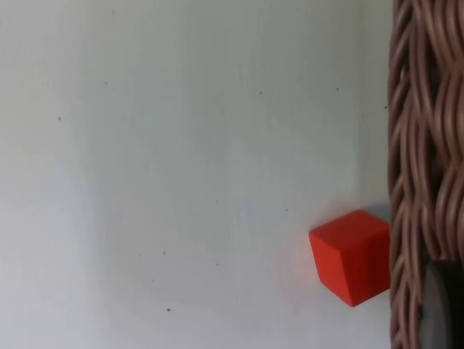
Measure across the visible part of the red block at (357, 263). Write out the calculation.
Actual size ≈ 4.2 cm
Edge pixels: (346, 212), (366, 300)
Size in pixels = sqrt((366 - 346)^2 + (300 - 212)^2) = 90 px
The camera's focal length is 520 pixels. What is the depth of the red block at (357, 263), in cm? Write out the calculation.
Depth = focal length * actual size / size in pixels = 520 * 4.2 / 90 = 24.3 cm
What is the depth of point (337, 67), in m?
0.242
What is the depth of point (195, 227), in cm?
22.7
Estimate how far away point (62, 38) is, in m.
0.195
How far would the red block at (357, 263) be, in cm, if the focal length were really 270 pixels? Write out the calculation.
Depth = focal length * actual size / size in pixels = 270 * 4.2 / 90 = 12.6 cm
